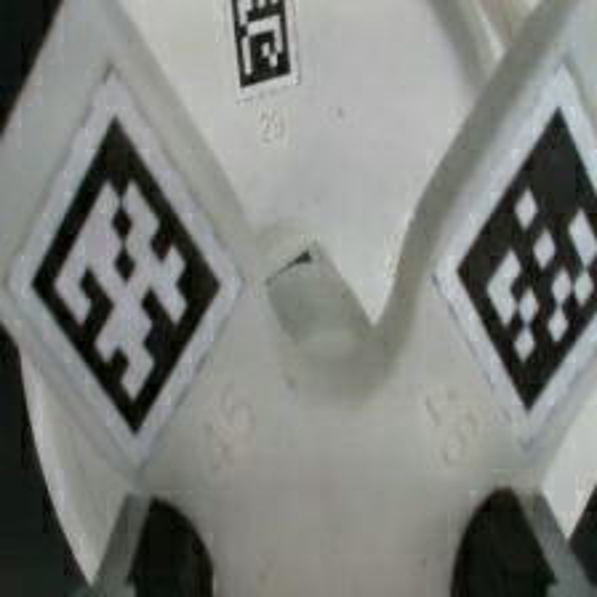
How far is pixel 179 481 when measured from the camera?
0.069 meters

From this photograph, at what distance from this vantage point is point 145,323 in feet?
0.210

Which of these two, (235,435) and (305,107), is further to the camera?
(305,107)

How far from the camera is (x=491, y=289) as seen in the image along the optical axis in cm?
6.4

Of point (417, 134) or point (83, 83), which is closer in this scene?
point (83, 83)

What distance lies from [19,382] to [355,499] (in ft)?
0.516

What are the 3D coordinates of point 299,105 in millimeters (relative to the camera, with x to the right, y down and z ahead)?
(-1, -43, 169)

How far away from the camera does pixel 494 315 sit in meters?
0.064

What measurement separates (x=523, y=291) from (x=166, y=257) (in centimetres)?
5.4

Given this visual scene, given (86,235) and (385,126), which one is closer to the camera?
(86,235)

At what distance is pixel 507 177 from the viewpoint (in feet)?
0.200

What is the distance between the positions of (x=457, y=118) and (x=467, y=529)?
12.6 centimetres

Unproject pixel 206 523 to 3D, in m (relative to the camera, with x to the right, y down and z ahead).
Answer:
(-0.016, 0.022, 0.070)

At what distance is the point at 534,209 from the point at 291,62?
12.0 cm

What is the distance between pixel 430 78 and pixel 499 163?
120 millimetres

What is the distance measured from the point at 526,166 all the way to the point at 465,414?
0.075 feet

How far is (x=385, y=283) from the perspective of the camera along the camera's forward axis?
175 mm

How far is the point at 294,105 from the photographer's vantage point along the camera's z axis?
16.9cm

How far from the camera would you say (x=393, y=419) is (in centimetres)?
6.7

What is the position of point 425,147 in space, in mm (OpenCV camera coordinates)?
(51, -34, 175)

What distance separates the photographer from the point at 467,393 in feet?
0.219
